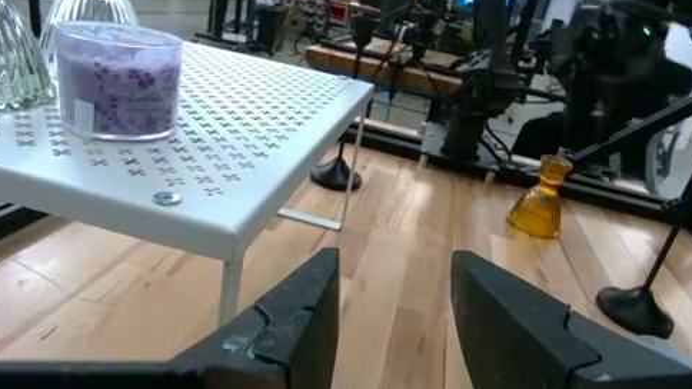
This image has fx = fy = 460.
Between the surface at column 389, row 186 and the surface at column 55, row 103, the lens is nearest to the surface at column 55, row 103.
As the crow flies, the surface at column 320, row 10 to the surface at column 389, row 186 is 137 in.
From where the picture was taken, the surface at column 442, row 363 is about 14 in away.
